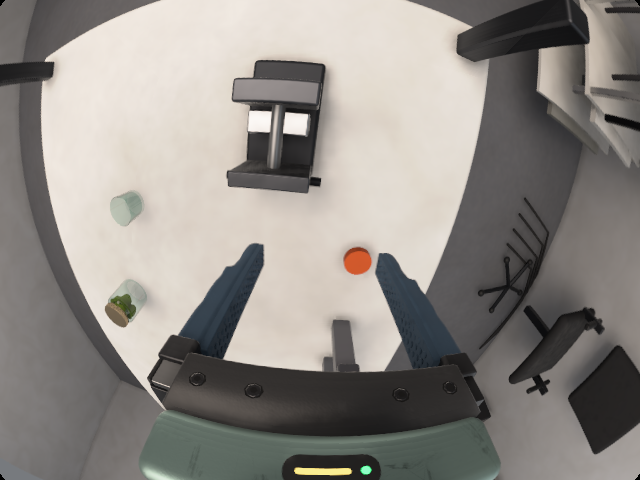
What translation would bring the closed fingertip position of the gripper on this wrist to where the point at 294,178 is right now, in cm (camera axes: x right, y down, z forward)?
(-3.7, -10.2, 16.5)

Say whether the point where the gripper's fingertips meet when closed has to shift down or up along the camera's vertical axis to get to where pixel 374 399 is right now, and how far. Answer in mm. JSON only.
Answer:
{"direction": "down", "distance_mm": 26}

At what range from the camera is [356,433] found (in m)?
0.040

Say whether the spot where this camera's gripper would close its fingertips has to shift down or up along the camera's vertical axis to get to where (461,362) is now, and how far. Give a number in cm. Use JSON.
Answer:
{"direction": "down", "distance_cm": 3.1}

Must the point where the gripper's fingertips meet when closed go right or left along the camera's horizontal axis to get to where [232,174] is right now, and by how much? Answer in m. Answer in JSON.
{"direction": "left", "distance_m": 0.130}

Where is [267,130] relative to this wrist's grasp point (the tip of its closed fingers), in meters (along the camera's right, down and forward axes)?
(-0.084, -0.187, 0.178)

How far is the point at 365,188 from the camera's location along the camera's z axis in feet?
1.556

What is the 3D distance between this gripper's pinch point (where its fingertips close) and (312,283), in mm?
429

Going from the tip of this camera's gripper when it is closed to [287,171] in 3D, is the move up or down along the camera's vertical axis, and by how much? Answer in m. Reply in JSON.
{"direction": "up", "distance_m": 0.119}

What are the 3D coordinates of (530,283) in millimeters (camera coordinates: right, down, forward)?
(1932, 399, 1566)

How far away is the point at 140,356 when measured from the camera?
2.667 ft

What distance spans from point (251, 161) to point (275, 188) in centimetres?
11.1

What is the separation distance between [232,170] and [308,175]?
11.5 centimetres

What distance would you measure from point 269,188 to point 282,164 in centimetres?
8.6

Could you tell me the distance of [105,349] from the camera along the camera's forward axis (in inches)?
84.96

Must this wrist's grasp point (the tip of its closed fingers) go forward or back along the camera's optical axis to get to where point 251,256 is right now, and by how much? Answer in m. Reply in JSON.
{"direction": "back", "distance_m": 0.025}

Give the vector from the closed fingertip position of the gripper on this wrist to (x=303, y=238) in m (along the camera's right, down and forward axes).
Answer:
(-0.037, -0.017, 0.359)

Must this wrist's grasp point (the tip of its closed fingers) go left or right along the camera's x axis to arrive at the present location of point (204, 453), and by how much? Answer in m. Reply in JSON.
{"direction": "left", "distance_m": 0.024}

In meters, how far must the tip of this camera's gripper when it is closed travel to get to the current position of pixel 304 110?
0.323

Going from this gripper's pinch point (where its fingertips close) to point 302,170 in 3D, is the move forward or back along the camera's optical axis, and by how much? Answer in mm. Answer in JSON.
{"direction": "forward", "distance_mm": 205}
